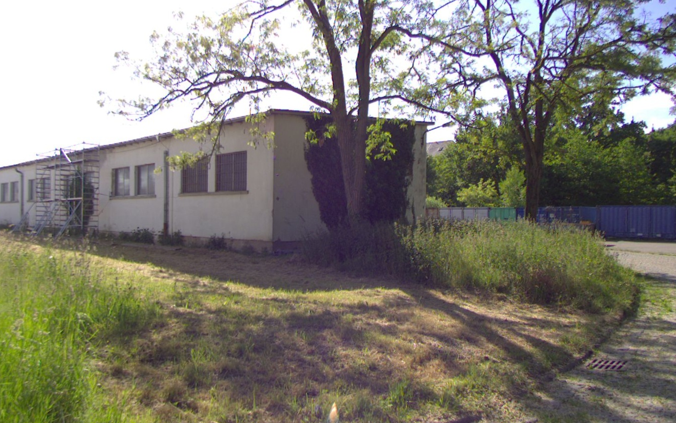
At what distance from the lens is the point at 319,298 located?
7990mm

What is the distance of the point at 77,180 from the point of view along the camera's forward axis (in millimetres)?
24878

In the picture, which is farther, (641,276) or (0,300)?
(641,276)

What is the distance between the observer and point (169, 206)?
19532 millimetres

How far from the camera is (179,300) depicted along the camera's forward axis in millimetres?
7084

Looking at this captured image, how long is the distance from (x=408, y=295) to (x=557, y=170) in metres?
62.6

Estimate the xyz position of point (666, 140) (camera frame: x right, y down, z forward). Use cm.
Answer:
(4966, -1036, 8194)

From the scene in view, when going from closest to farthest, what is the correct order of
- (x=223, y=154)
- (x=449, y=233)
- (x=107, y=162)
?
1. (x=449, y=233)
2. (x=223, y=154)
3. (x=107, y=162)

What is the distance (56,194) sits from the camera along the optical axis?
27015mm

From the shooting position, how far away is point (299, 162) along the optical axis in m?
16.7

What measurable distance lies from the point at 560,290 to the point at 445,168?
69.8 metres

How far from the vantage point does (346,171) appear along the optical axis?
14.9 metres

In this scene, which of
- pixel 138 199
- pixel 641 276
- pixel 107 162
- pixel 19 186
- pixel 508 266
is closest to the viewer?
pixel 508 266

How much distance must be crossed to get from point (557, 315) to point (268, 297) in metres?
4.73

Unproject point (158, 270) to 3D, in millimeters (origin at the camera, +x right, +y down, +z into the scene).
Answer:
(-4208, 1323, 11180)

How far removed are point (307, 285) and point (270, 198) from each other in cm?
656

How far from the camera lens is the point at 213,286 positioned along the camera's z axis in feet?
29.1

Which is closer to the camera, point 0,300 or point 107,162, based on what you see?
point 0,300

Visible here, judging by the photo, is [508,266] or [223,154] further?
[223,154]

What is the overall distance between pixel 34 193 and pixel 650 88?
29.6m

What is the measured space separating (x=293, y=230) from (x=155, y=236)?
7.31 metres

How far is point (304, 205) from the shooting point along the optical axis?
16.9m

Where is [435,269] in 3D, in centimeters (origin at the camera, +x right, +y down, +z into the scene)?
(210, 123, 1110)
